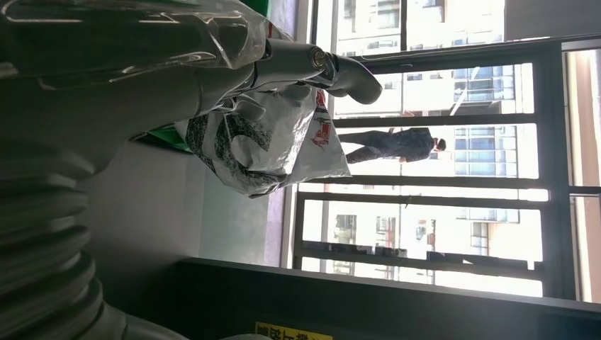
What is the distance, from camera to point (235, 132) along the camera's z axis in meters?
0.219

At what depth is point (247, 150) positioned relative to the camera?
0.721ft

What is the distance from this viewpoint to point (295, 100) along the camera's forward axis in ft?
0.680
